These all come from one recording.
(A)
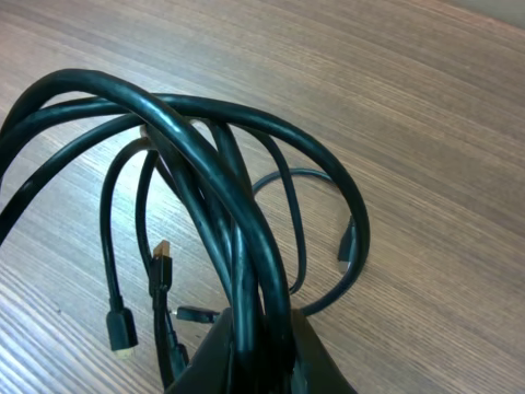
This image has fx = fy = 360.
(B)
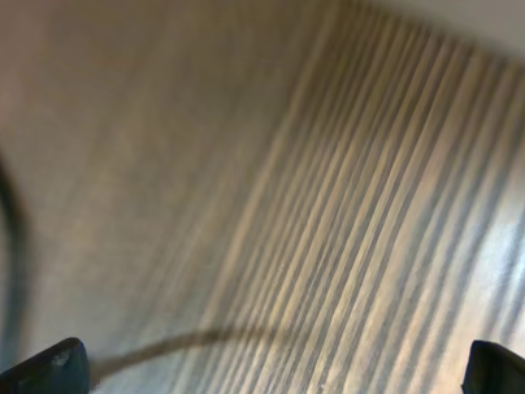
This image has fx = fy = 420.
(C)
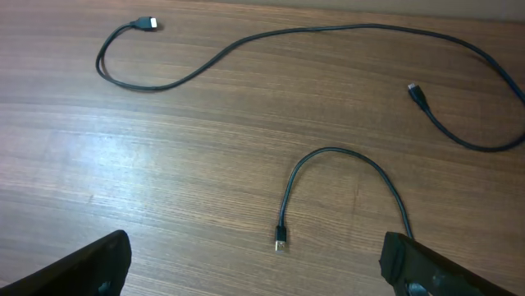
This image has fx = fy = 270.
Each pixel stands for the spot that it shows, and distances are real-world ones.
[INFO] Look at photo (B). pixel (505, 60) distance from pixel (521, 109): 0.023 metres
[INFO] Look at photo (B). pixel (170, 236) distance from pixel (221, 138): 0.049 metres
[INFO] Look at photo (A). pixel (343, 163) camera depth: 0.353 metres
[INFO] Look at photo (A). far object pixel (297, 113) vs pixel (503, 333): pixel (297, 113)
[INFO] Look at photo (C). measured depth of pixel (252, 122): 0.410 metres
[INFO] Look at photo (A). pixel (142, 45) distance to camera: 0.425 metres
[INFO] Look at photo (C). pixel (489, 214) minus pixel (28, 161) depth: -0.071 metres
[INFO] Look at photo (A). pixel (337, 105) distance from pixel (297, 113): 0.044 metres
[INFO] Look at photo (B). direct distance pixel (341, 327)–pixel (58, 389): 0.127 metres
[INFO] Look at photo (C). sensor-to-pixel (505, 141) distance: 0.373 metres
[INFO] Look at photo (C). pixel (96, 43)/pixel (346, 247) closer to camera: pixel (346, 247)
